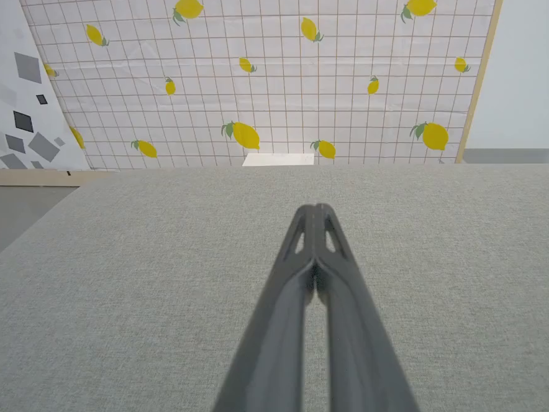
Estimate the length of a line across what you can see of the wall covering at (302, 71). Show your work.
Real span ≈ 122.1 cm
Opposite edges: (51, 77), (478, 68)
Span in pixels = √((478 - 51)² + (77 - 68)²) = 427 px
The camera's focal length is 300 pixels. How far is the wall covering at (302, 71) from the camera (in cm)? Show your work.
Distance from the camera = focal length · real span / span in pixels = 300 · 122.1 / 427 = 85.8 cm
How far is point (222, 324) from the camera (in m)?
0.233
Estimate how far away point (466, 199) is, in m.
0.358
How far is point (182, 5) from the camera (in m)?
0.752
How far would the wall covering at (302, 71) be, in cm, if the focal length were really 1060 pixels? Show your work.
Distance from the camera = focal length · real span / span in pixels = 1060 · 122.1 / 427 = 303.1 cm
